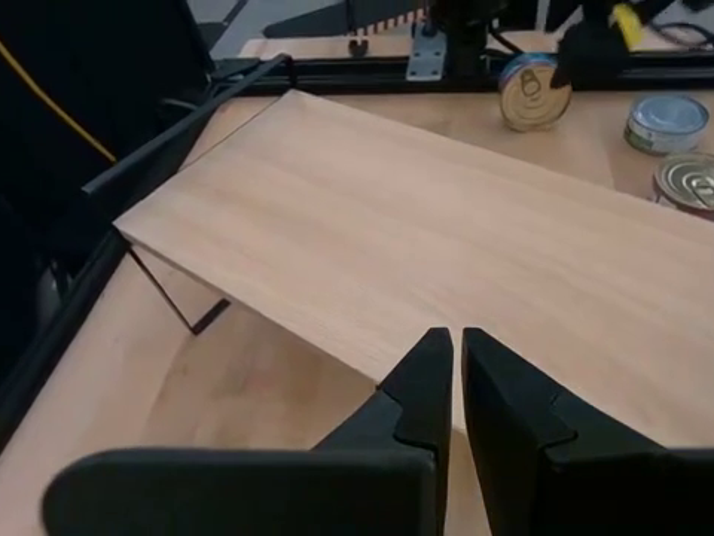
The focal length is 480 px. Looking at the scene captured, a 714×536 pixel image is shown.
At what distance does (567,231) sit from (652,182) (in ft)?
1.000

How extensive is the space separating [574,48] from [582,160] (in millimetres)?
162

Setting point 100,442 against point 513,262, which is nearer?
point 513,262

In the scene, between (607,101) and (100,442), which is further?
(607,101)

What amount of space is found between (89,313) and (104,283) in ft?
0.121

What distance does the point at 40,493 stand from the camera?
0.405 metres

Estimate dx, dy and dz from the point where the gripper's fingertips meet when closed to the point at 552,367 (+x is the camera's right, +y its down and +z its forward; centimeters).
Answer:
(7.9, 3.1, 13.0)

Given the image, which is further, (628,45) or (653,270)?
(628,45)

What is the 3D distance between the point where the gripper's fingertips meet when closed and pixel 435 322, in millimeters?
161

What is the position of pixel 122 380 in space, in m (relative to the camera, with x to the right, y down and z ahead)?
(-0.213, 0.103, 0.463)

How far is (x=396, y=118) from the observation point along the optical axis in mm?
663

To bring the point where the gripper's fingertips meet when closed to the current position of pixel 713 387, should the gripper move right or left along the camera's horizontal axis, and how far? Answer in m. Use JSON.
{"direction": "right", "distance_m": 0.152}

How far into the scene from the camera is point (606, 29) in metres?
0.432

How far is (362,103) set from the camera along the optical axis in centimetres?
69.6

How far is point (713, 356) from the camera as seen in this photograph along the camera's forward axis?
0.226 metres

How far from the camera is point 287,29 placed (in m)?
2.744

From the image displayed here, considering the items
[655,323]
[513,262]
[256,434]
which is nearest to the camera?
[655,323]

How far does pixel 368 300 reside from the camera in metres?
0.285

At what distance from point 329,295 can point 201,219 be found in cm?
12.4

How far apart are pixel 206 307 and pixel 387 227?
0.258 meters

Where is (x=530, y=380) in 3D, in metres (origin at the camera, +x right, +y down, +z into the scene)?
(0.028, 0.018, 0.075)

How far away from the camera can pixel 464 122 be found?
0.632 meters

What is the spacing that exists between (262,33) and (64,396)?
2823 millimetres

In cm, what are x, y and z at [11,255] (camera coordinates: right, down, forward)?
(-106.1, -3.9, 159.4)

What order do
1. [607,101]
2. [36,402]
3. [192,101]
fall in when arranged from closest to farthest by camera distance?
1. [36,402]
2. [607,101]
3. [192,101]

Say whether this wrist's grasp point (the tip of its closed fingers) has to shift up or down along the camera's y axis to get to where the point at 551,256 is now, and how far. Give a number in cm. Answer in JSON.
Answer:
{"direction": "up", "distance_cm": 2.7}

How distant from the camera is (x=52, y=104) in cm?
139.6
